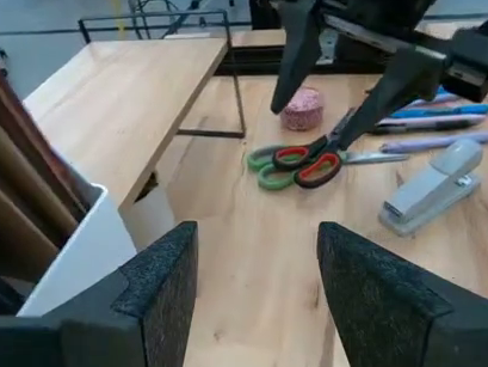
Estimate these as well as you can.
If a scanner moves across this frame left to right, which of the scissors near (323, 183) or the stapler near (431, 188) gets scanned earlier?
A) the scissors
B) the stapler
A)
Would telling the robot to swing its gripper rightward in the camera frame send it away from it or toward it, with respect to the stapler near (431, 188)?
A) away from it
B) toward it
B)
